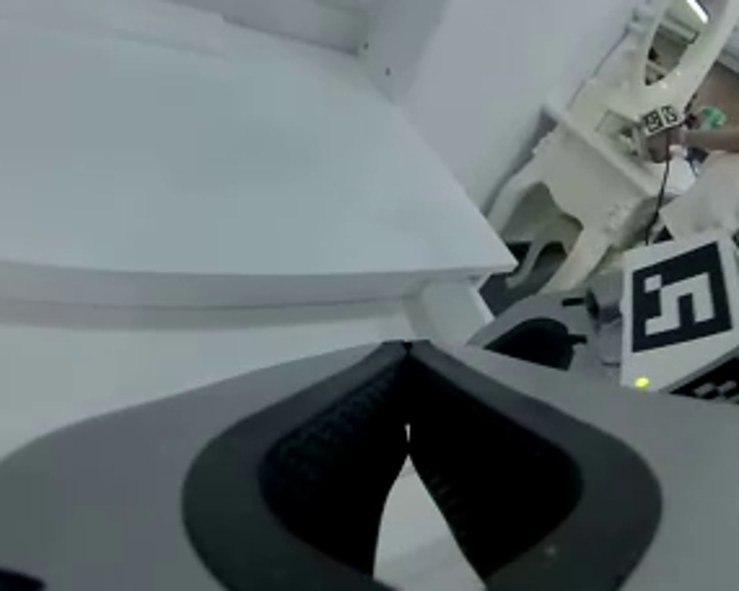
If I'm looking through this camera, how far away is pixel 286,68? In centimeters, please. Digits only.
54.5
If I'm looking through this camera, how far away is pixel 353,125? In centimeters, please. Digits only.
50.4
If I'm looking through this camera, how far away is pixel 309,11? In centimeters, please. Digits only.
62.1
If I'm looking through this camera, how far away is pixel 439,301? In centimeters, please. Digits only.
49.7
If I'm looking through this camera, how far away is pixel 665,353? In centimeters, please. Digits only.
16.2
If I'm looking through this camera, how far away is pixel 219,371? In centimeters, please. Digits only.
37.9
